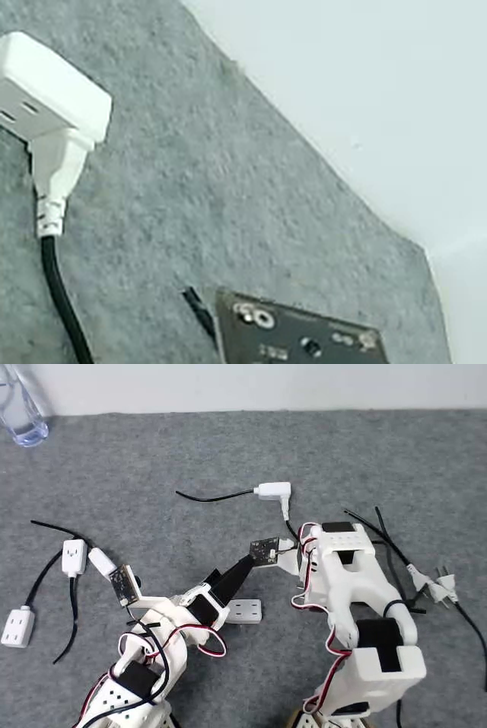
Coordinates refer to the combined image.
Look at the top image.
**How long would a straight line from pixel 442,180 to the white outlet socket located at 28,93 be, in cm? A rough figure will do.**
49 cm.

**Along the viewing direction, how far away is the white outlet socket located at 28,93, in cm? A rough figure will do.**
29 cm.

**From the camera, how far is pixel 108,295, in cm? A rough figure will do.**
32 cm.

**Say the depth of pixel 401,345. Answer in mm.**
625 mm.

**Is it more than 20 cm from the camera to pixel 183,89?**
Yes.

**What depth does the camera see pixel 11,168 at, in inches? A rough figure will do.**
12 in.

